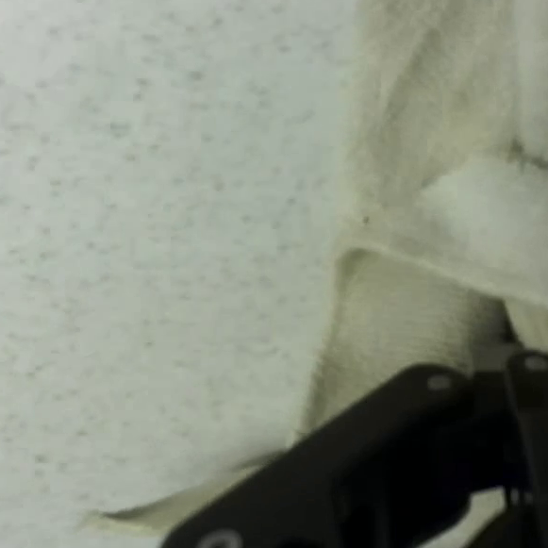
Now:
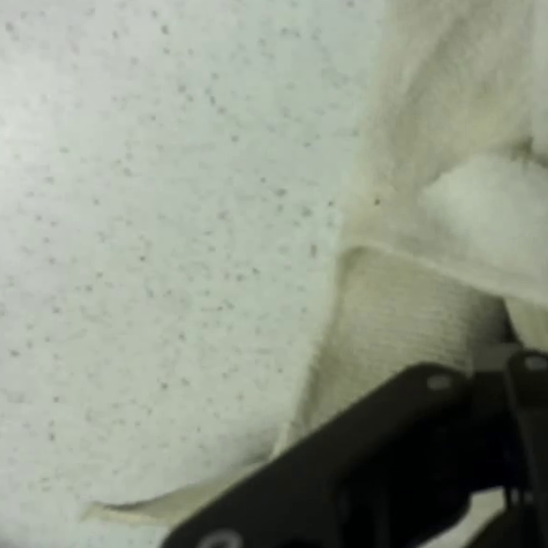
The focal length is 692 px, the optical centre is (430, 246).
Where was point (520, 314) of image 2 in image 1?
moved
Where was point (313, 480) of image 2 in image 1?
on the gripper
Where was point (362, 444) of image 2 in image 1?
on the gripper
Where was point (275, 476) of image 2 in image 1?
on the gripper
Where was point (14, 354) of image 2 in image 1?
out of view
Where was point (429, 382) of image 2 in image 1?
on the gripper
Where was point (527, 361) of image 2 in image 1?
on the gripper
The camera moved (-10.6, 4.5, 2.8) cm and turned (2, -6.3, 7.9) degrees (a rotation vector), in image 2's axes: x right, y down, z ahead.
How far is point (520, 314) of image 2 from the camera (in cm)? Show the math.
In image 1: it moved, so can't triangulate
Depth by eye: about 14.9 cm
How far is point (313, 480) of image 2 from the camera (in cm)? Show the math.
In image 1: it moves with the camera, so can't triangulate
Depth by eye: about 9.6 cm
